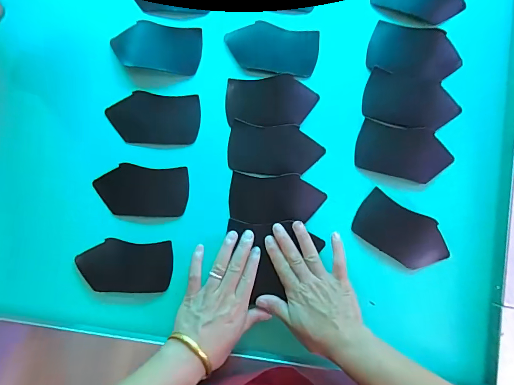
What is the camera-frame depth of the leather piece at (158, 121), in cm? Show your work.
Opposite edges: (104, 114), (200, 121)
True size parallel to the image plane ~ 13.6 cm
Apparent size = sqrt((200 - 104)**2 + (121 - 114)**2) = 96 px
Focal length ~ 340 px
Depth = focal length * true size / apparent size = 340 * 13.6 / 96 = 48.2 cm
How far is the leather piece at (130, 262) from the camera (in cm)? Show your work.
Opposite edges: (75, 264), (173, 266)
True size parallel to the image plane ~ 13.6 cm
Apparent size = sqrt((173 - 75)**2 + (266 - 264)**2) = 98 px
Depth = focal length * true size / apparent size = 340 * 13.6 / 98 = 47.2 cm
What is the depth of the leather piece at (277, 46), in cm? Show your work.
Opposite edges: (224, 41), (318, 54)
True size parallel to the image plane ~ 13.7 cm
Apparent size = sqrt((318 - 224)**2 + (54 - 41)**2) = 95 px
Depth = focal length * true size / apparent size = 340 * 13.7 / 95 = 49.0 cm
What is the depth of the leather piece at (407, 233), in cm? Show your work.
Opposite edges: (358, 208), (447, 258)
True size parallel to the image plane ~ 13.8 cm
Apparent size = sqrt((447 - 358)**2 + (258 - 208)**2) = 102 px
Depth = focal length * true size / apparent size = 340 * 13.8 / 102 = 46.0 cm
